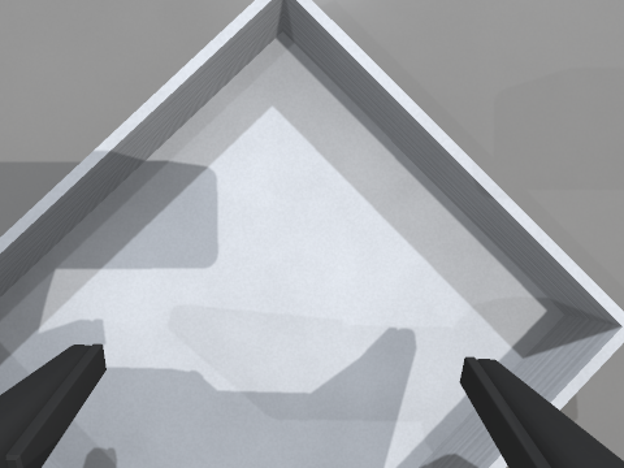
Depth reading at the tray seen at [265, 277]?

11.4 cm

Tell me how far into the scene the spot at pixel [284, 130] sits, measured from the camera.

11.7 cm

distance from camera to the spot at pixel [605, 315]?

10.5 cm

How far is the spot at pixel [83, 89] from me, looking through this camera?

11.5 cm

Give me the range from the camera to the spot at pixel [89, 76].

11.5 cm

